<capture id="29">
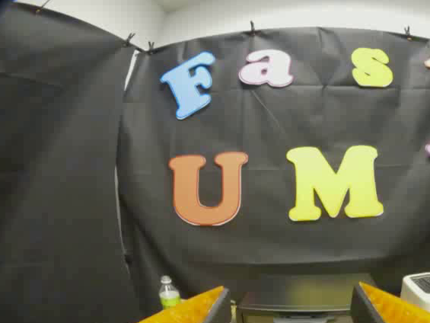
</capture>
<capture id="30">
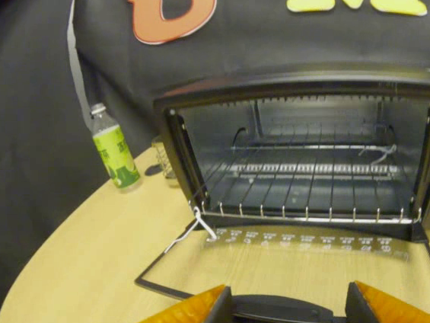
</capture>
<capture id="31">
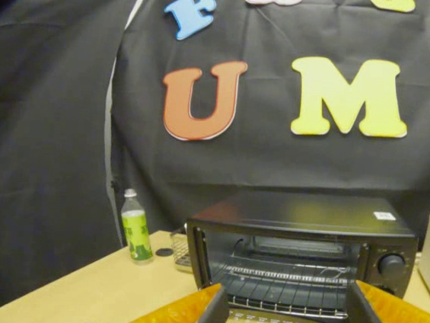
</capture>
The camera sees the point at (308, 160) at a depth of 65.4 centimetres.
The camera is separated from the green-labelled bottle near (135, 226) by 55.2 centimetres.
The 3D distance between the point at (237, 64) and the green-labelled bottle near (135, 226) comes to 62.9 centimetres.
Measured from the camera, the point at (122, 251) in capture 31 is 65.9 centimetres away.
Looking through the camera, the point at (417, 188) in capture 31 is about 52.2 centimetres away.
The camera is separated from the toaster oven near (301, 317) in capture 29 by 38.2 centimetres.
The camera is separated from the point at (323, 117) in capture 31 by 65.5 centimetres.
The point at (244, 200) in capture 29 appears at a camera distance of 86.9 centimetres.
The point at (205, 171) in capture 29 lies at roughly 94.5 centimetres from the camera.
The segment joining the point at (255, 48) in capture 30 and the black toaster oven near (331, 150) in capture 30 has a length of 34.2 centimetres.
